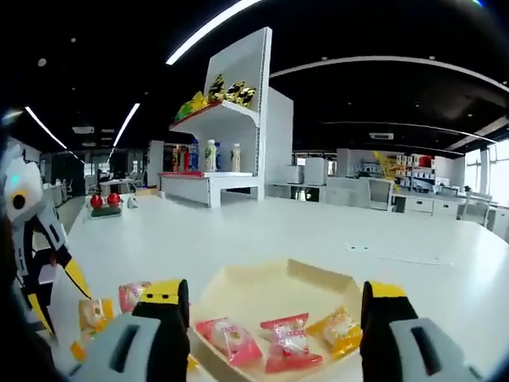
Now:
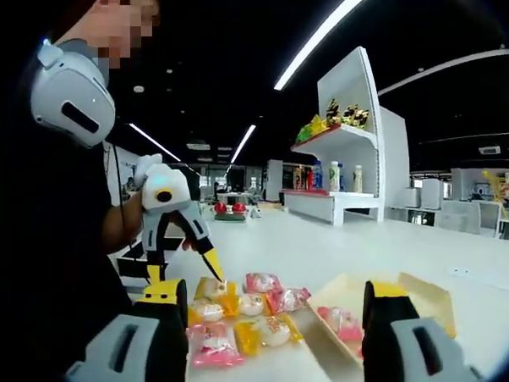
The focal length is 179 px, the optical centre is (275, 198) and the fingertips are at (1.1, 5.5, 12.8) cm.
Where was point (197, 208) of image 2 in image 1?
[51, 210]
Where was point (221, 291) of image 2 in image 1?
[98, 316]
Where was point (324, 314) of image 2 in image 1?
[206, 332]
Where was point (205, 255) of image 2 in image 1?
[66, 269]
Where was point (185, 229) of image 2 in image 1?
[47, 238]
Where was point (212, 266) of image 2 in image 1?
[77, 283]
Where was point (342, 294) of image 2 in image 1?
[224, 299]
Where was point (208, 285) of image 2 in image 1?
[85, 309]
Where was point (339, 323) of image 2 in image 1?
[225, 343]
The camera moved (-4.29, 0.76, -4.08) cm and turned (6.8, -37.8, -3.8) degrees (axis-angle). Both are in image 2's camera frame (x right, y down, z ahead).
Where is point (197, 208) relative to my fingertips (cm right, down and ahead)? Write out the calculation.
Match in image 1: (51, 210)
Lens distortion: too large to triangulate
Depth ≈ 27.0 cm
Right of the camera ≈ -12.7 cm
Down from the camera ≈ 1.7 cm
From the fingertips = (right, down, depth) - fingertips = (-12.7, 1.7, 27.0) - (1.1, 5.5, 12.8) = (-13.8, -3.8, 14.2) cm
Between the fingers? no
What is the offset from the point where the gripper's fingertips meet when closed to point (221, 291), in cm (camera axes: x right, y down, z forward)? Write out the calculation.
Match in image 1: (98, 316)
Lens distortion: too large to triangulate
Depth ≈ 22.4 cm
Right of the camera ≈ -7.9 cm
Down from the camera ≈ 13.5 cm
From the fingertips = (right, down, depth) - fingertips = (-7.9, 13.5, 22.4) - (1.1, 5.5, 12.8) = (-9.0, 8.0, 9.6) cm
Between the fingers? no
